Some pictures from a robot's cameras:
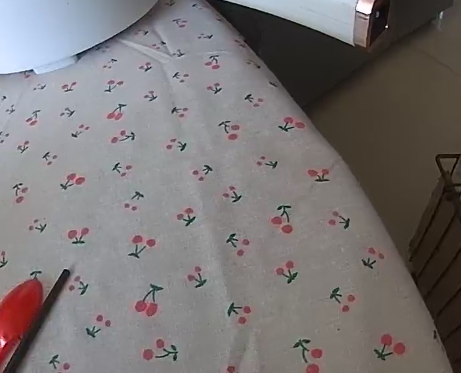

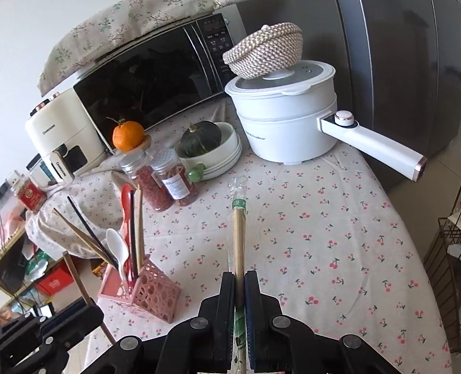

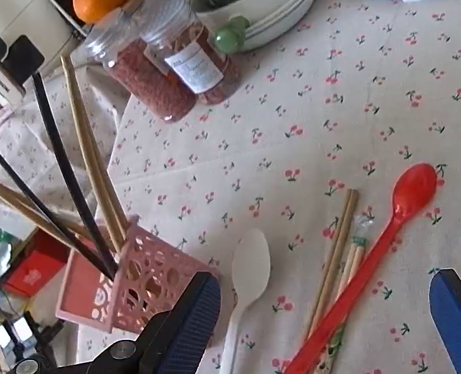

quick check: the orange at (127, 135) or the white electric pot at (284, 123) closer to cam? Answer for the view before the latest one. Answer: white electric pot
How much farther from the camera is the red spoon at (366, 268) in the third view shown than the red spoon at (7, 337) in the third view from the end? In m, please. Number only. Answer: 0.037
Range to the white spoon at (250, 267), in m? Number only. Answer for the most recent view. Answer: 0.273
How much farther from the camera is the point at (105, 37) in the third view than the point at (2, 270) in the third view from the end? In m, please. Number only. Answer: 0.117
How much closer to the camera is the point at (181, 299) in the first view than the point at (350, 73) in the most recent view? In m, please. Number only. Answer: 0.115
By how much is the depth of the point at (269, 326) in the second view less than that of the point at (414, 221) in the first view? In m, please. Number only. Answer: 0.506
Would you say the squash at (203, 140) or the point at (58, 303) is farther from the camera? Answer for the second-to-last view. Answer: point at (58, 303)
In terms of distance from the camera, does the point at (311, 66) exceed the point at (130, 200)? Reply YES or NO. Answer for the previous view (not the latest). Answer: YES
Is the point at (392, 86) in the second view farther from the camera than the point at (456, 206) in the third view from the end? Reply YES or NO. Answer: YES
